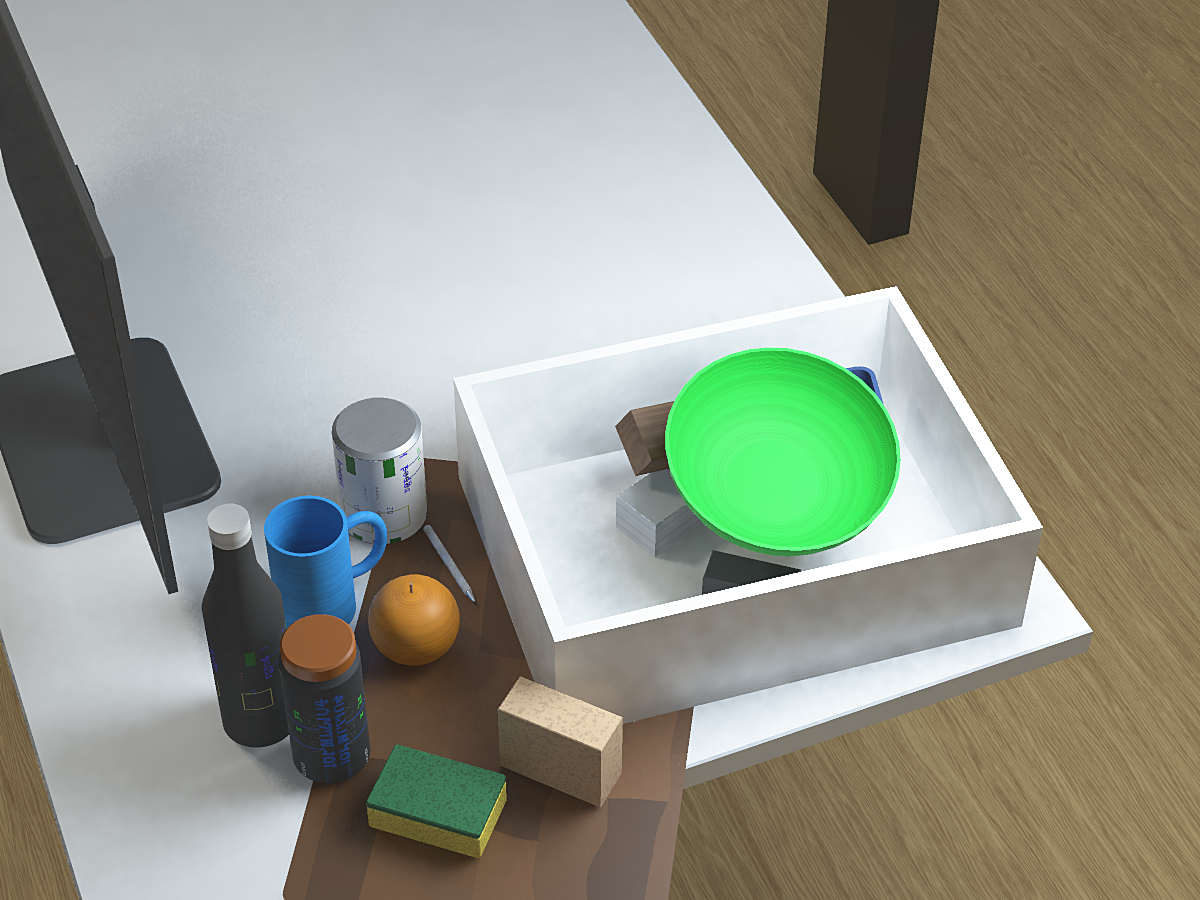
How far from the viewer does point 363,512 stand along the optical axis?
72.80 inches

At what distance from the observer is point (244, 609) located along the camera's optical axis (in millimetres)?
1686

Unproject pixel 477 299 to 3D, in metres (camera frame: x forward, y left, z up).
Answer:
(2.164, 0.116, 0.143)

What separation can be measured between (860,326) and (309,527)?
51.4 cm

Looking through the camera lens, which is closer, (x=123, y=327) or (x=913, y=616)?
(x=123, y=327)

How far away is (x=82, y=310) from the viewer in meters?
1.787

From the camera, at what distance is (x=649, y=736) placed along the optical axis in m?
1.801

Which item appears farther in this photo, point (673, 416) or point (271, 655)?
point (673, 416)

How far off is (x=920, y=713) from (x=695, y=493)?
3.190 ft

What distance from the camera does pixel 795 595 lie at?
1762mm

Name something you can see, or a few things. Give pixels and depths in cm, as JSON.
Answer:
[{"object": "can", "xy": [381, 466], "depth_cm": 187.0}, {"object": "bottle", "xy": [244, 633], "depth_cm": 169.4}]

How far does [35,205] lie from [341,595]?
16.73 inches

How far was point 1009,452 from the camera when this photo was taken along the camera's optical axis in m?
3.043

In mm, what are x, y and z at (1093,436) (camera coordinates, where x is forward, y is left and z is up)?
(3066, -662, 18)

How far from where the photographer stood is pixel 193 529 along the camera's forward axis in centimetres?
195.5

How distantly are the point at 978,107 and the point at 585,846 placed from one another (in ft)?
6.948

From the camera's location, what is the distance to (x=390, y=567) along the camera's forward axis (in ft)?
6.314

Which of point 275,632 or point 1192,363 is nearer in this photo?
point 275,632
